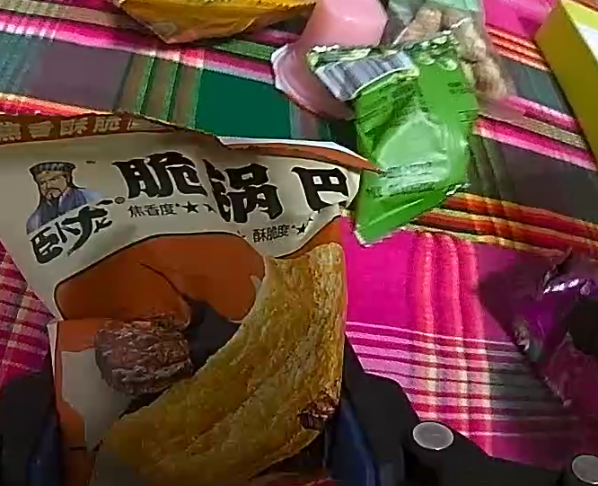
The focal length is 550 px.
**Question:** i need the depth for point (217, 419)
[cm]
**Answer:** 8.4

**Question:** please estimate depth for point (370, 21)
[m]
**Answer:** 0.192

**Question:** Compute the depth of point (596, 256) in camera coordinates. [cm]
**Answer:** 22.2

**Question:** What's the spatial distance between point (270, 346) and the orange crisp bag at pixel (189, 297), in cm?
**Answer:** 1.6

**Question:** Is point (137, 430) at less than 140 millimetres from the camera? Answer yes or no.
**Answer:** yes

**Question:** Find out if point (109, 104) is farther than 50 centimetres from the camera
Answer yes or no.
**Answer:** no

